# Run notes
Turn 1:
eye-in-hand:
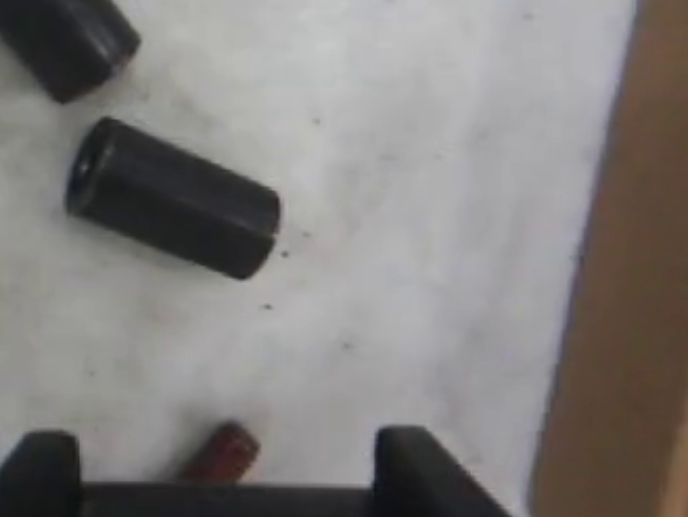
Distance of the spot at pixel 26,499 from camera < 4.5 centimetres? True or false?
False
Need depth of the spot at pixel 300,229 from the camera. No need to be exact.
About 19 centimetres
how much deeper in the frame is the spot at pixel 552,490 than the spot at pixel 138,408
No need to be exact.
About 3 centimetres
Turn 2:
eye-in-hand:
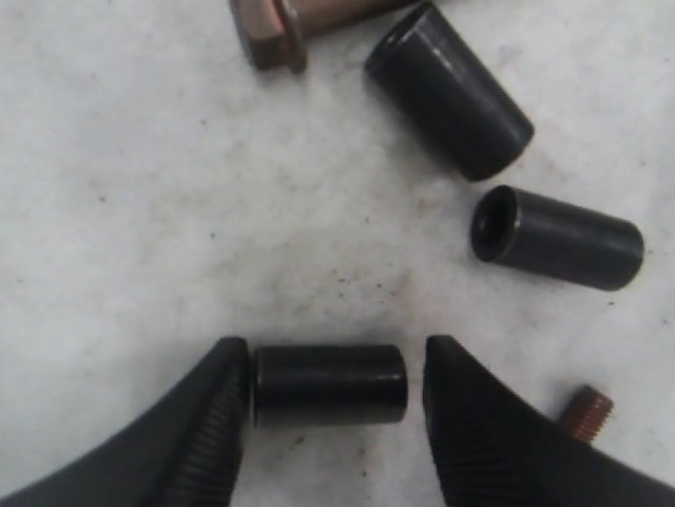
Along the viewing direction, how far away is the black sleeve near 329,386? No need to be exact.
About 12 centimetres
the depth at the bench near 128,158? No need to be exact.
About 11 centimetres
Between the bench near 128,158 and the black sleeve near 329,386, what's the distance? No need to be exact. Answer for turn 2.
About 6 centimetres
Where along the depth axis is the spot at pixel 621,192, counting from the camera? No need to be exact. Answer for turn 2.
About 13 centimetres
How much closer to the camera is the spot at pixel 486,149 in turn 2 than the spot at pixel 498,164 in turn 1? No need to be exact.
10 centimetres
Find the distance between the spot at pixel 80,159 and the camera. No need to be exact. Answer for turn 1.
About 17 centimetres
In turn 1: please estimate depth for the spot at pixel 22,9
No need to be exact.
About 15 centimetres
